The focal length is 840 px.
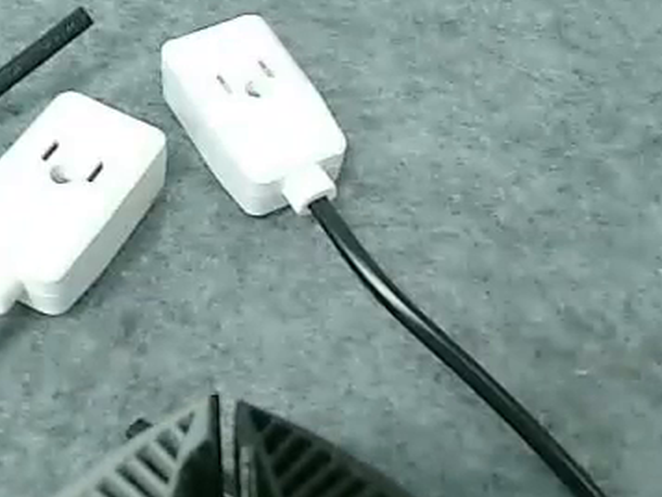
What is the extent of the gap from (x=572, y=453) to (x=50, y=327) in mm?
120

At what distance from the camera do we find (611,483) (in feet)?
0.607

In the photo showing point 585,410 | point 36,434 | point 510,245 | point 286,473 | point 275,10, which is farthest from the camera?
point 275,10

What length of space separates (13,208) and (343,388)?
0.268ft

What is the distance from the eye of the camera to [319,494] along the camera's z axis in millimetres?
103

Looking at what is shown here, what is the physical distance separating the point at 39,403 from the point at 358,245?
79 mm

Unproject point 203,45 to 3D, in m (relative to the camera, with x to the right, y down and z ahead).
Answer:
(-0.032, -0.051, 0.209)

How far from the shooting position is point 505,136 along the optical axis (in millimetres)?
236

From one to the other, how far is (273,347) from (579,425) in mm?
72

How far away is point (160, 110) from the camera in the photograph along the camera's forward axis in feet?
0.732

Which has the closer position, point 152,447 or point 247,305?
point 152,447

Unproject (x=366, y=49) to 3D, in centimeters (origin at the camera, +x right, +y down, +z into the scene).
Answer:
(1.0, -5.8, 24.6)

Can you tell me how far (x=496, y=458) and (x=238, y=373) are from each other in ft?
0.197

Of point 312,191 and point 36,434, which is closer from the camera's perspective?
point 36,434

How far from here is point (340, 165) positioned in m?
0.222

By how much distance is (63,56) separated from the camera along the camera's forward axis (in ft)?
0.749

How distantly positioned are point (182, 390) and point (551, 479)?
83mm

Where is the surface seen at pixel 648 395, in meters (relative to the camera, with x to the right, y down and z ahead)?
(0.074, 0.035, 0.198)

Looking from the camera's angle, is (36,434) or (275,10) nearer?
(36,434)

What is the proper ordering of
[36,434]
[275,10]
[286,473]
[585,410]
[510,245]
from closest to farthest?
[286,473]
[36,434]
[585,410]
[510,245]
[275,10]

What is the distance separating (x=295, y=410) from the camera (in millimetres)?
183

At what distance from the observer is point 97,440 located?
17.3cm

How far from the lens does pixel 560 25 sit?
26.4 cm
